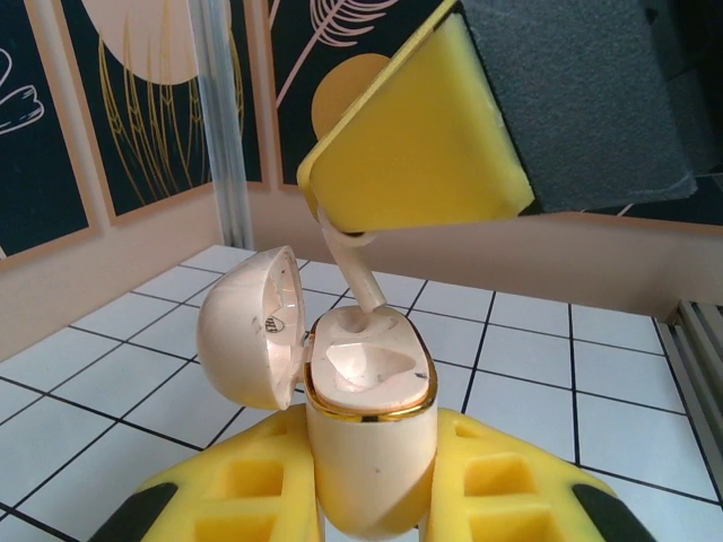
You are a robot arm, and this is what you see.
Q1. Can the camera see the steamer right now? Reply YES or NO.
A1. NO

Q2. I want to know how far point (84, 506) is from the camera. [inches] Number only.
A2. 13.3

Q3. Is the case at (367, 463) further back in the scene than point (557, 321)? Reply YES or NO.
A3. NO

